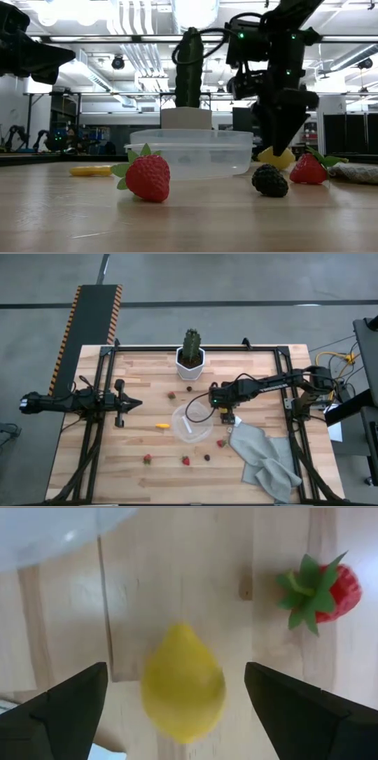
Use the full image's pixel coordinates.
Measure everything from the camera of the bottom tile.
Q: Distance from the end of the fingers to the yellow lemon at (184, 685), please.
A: Approximately 0.7 cm.
